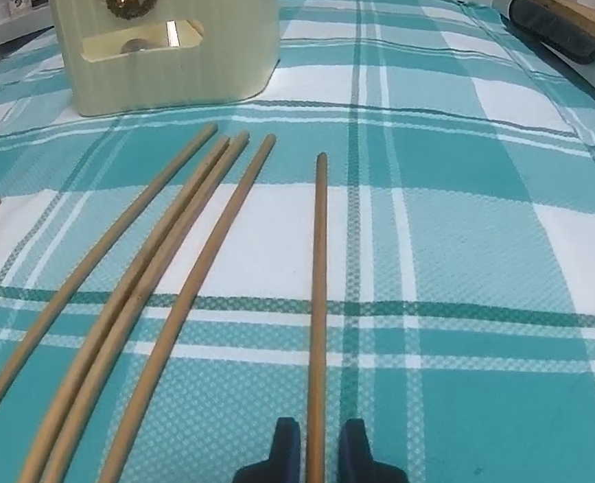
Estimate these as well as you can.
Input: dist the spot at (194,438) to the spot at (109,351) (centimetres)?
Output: It's about 4.7cm.
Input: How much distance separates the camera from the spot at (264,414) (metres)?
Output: It's 0.125m away.
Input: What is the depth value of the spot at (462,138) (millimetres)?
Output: It's 251mm away.
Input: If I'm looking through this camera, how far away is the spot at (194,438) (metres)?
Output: Maybe 0.119m.
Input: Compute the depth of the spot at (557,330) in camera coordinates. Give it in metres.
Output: Its depth is about 0.143m.
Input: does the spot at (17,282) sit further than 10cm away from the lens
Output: Yes.
